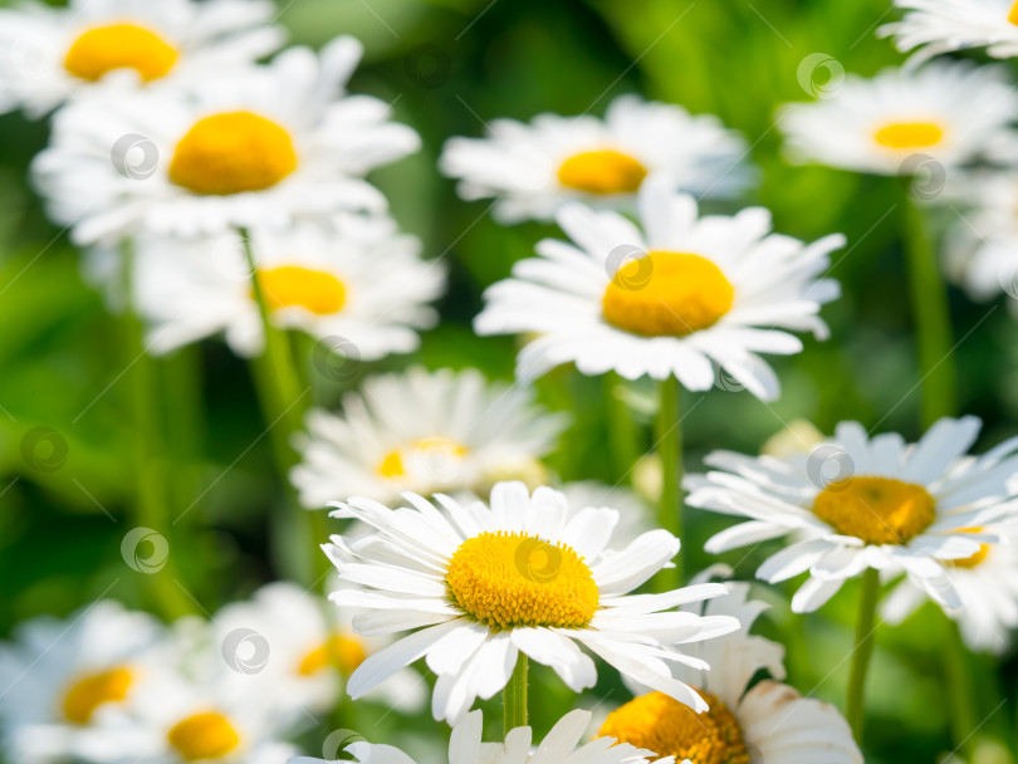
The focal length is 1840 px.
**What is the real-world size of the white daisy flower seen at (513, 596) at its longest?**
48 mm

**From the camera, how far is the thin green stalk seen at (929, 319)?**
345 mm

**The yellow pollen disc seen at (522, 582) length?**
19 mm

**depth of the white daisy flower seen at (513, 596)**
221 mm

